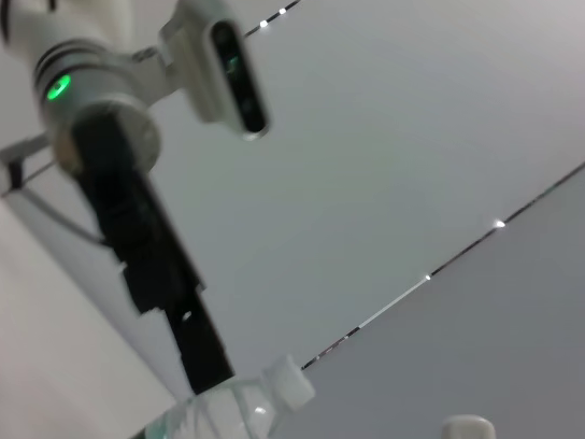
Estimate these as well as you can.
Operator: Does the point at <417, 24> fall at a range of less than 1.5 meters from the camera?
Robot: yes
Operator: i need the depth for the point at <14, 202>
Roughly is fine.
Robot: approximately 0.77 meters
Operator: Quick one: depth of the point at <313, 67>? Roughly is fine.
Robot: approximately 0.80 meters
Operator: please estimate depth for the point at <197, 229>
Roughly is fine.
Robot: approximately 0.82 meters
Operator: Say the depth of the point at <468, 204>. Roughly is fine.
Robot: approximately 0.88 meters
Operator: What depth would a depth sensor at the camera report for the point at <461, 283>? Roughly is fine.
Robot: approximately 0.85 meters
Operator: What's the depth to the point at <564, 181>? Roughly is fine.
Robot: approximately 0.90 meters
